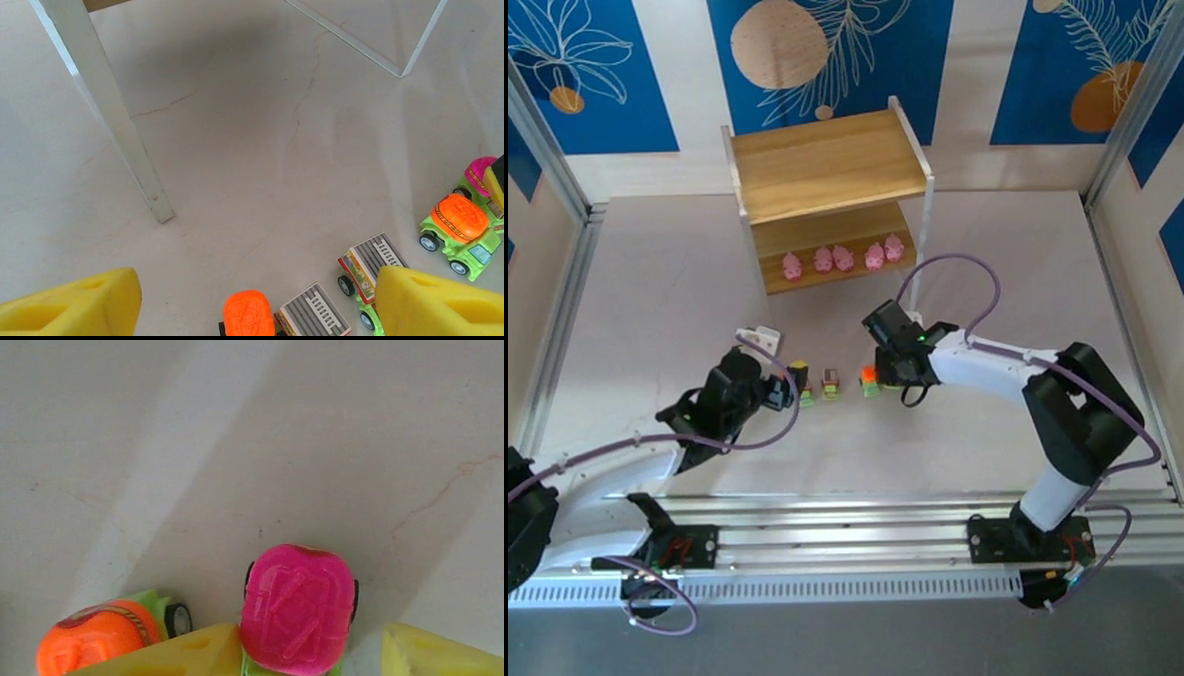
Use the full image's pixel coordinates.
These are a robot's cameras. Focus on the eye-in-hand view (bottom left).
How far are the tips of the gripper jaws from the orange-domed toy at (97, 638), in centimetres? A rough figure will do. Answer in a sentence.
The separation between the fingertips and the orange-domed toy at (97, 638) measures 5 cm.
From the wrist cam's point of view, where is the pink-domed green toy car at (293, 628) relative to the gripper's aim, horizontally and vertically, in centimetres? A rough figure will do. Answer in a sentence.
For a straight-on approach to the pink-domed green toy car at (293, 628), shift the end effector 0 cm left and 1 cm up.
